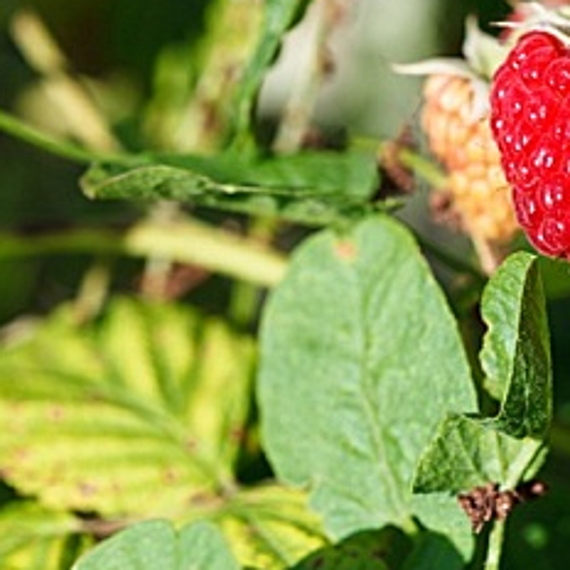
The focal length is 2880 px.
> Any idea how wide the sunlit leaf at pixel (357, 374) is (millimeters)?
I'd say 21 millimetres.
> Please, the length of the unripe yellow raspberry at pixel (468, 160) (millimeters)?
Probably 19 millimetres.
